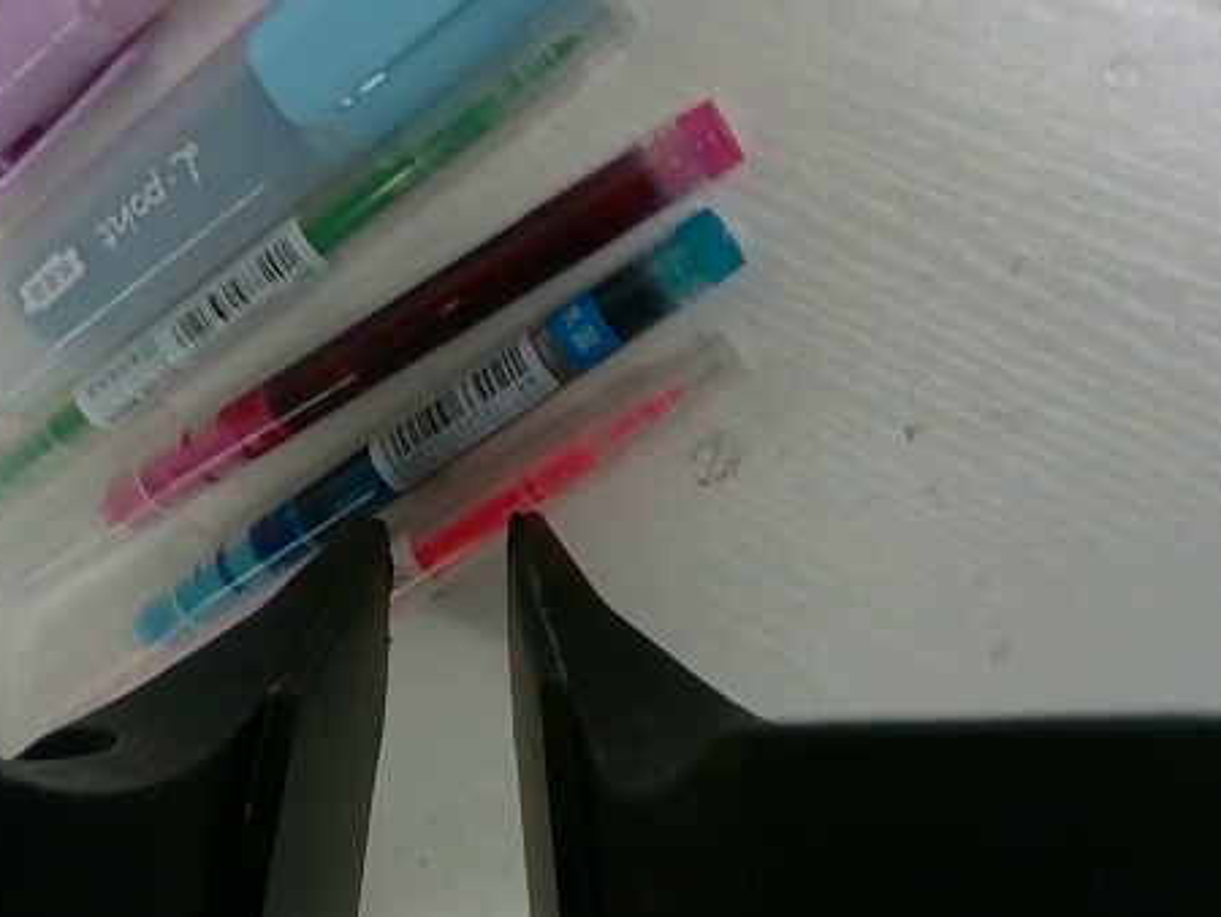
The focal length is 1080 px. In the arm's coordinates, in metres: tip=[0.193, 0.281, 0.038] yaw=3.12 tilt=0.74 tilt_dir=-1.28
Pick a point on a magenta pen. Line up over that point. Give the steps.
Magenta pen: at (427, 313)
Where the gripper would land: (464, 521)
Error right in the image ~ -0.004 m
Error up in the image ~ 0.030 m
Image right, in the arm's axes = (cos(yaw), sin(yaw)) = (cos(3.12), sin(3.12)) = (-1.000, 0.022)
Image up, in the arm's axes = (-sin(yaw), cos(yaw)) = (-0.022, -1.000)
Move = error right * image right + error up * image up = -0.004 * (-1.000, 0.022) + 0.030 * (-0.022, -1.000) = (0.003, -0.030) m
Goal = tip + move = (0.193, 0.281) + (0.003, -0.030) = (0.196, 0.251) m
Distance to move = sqrt(0.003**2 + (-0.030)**2) = 0.030 m
Lined up to begin with (within 0.02 m)? 0.030 >= 0.02, so no
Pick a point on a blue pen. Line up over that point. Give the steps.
Blue pen: at (454, 405)
Where the gripper would land: (464, 521)
Error right in the image ~ 0.000 m
Error up in the image ~ 0.017 m
Image right, in the arm's axes = (cos(yaw), sin(yaw)) = (cos(3.12), sin(3.12)) = (-1.000, 0.022)
Image up, in the arm's axes = (-sin(yaw), cos(yaw)) = (-0.022, -1.000)
Move = error right * image right + error up * image up = 0.000 * (-1.000, 0.022) + 0.017 * (-0.022, -1.000) = (0.000, -0.017) m
Goal = tip + move = (0.193, 0.281) + (0.000, -0.017) = (0.193, 0.264) m
Distance to move = sqrt(0.000**2 + (-0.017)**2) = 0.017 m
Lined up to begin with (within 0.02 m)? 0.017 < 0.02, so yes
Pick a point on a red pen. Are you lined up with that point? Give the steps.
Red pen: at (546, 467)
Where the gripper would land: (464, 521)
Error right in the image ~ 0.012 m
Error up in the image ~ 0.008 m
Image right, in the arm's axes = (cos(yaw), sin(yaw)) = (cos(3.12), sin(3.12)) = (-1.000, 0.022)
Image up, in the arm's axes = (-sin(yaw), cos(yaw)) = (-0.022, -1.000)
Move = error right * image right + error up * image up = 0.012 * (-1.000, 0.022) + 0.008 * (-0.022, -1.000) = (-0.012, -0.008) m
Goal = tip + move = (0.193, 0.281) + (-0.012, -0.008) = (0.181, 0.273) m
Distance to move = sqrt((-0.012)**2 + (-0.008)**2) = 0.014 m
Lined up (within 0.02 m)? 0.014 < 0.02, so yes
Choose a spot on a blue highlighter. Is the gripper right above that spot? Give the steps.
Blue highlighter: at (291, 90)
Where the gripper would land: (464, 521)
Error right in the image ~ -0.017 m
Error up in the image ~ 0.060 m
Image right, in the arm's axes = (cos(yaw), sin(yaw)) = (cos(3.12), sin(3.12)) = (-1.000, 0.022)
Image up, in the arm's axes = (-sin(yaw), cos(yaw)) = (-0.022, -1.000)
Move = error right * image right + error up * image up = -0.017 * (-1.000, 0.022) + 0.060 * (-0.022, -1.000) = (0.016, -0.060) m
Goal = tip + move = (0.193, 0.281) + (0.016, -0.060) = (0.209, 0.221) m
Distance to move = sqrt(0.016**2 + (-0.060)**2) = 0.062 m
Lined up (within 0.02 m)? 0.062 >= 0.02, so no
